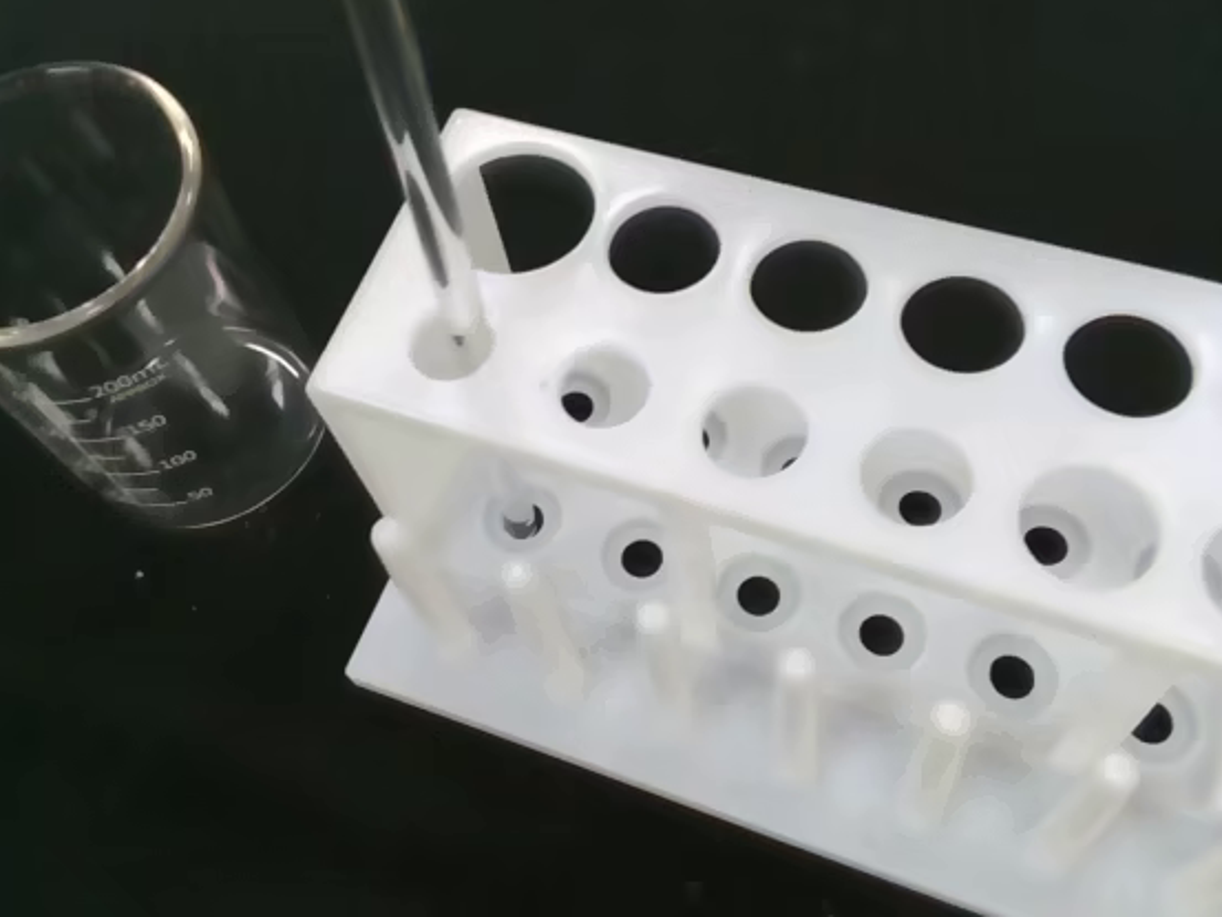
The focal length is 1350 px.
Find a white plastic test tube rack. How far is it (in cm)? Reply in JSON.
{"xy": [911, 573], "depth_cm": 22.1}
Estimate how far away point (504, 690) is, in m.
0.302
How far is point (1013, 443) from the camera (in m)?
0.228
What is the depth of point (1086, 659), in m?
0.290
